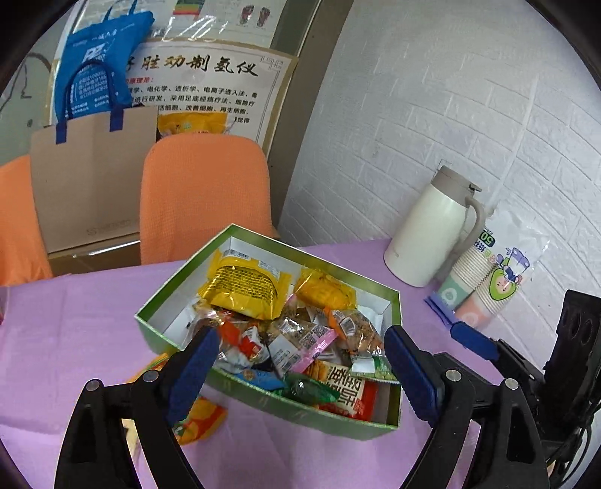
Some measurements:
By my estimate, pixel (359, 403) is 0.210 metres from the camera.
By my estimate, pixel (277, 282) is 0.268 metres from the camera.
By my estimate, pixel (449, 317) is 0.399 metres from the camera.
By my estimate, pixel (366, 302) is 0.348 metres from the camera.
By my estimate, pixel (230, 444) is 0.172 metres from the camera.
